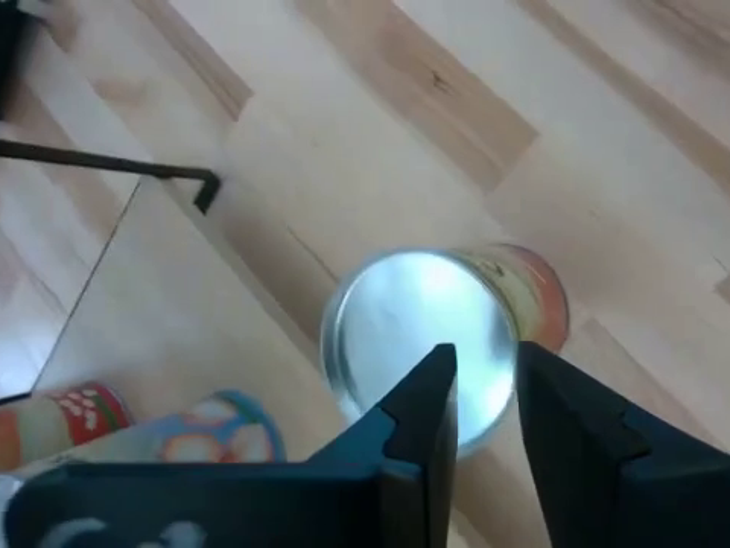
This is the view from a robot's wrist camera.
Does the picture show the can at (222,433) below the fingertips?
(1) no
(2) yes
2

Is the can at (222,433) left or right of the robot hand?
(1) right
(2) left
2

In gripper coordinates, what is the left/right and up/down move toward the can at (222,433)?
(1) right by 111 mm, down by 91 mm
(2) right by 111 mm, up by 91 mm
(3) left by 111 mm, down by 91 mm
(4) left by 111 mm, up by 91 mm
3

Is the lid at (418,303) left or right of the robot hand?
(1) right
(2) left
2

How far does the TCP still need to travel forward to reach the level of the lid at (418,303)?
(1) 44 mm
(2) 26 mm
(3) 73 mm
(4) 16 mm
1

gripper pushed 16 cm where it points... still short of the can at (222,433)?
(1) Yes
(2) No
2

